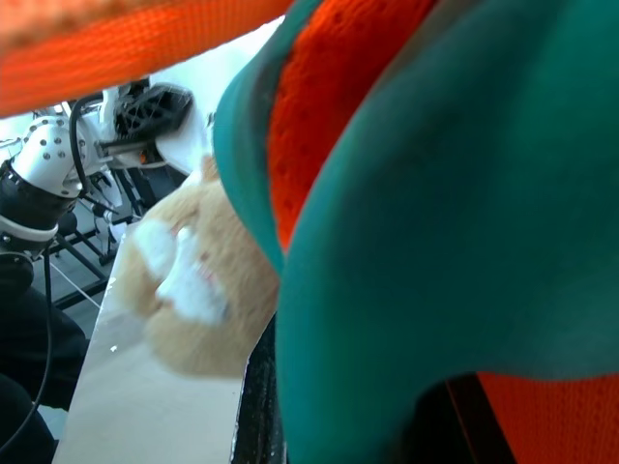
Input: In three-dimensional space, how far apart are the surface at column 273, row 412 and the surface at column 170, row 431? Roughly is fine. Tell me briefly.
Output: Estimated: 272 millimetres.
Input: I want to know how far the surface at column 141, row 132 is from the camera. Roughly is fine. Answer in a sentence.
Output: That's 253 millimetres.
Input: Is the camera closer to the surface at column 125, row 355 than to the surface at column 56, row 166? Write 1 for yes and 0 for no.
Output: 0
